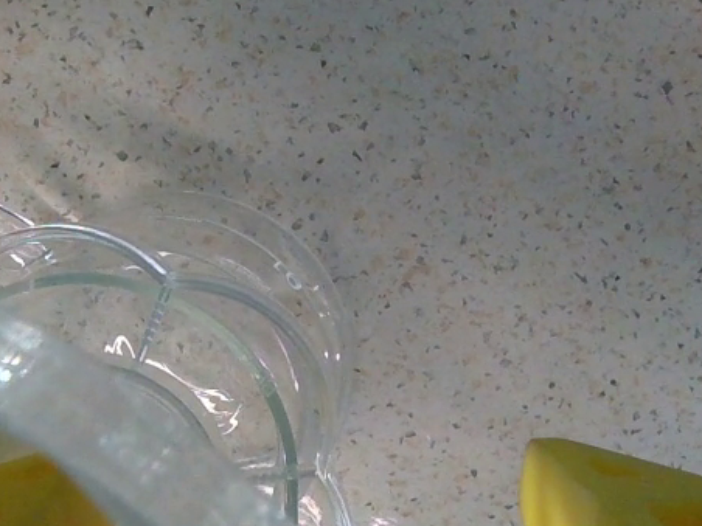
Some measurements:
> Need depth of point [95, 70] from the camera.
Seen from the camera, point [95, 70] lies at a depth of 7.6 in.
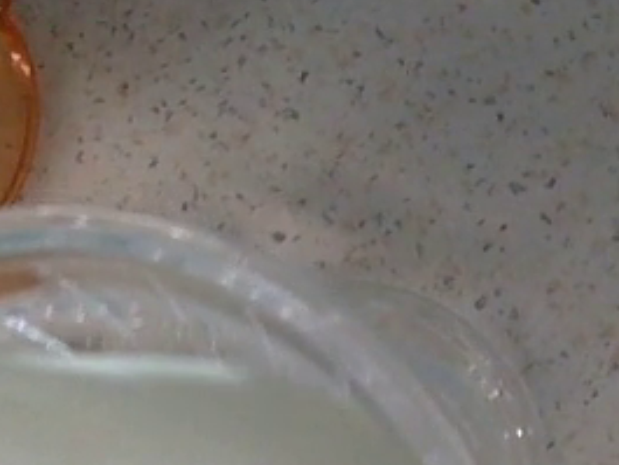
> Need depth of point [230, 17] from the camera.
Seen from the camera, point [230, 17] lies at a depth of 11.3 in.
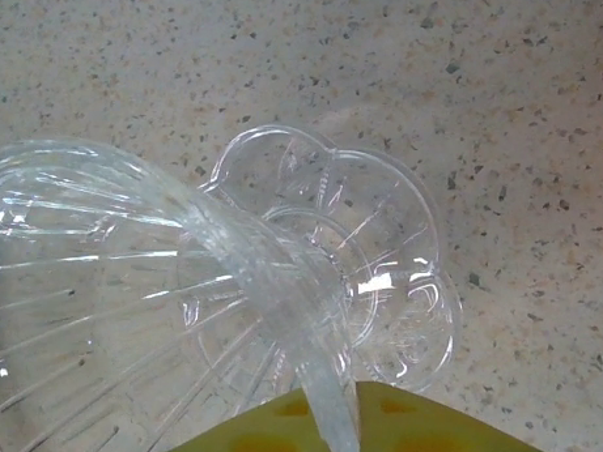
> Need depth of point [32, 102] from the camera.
Seen from the camera, point [32, 102] lies at a depth of 9.7 in.
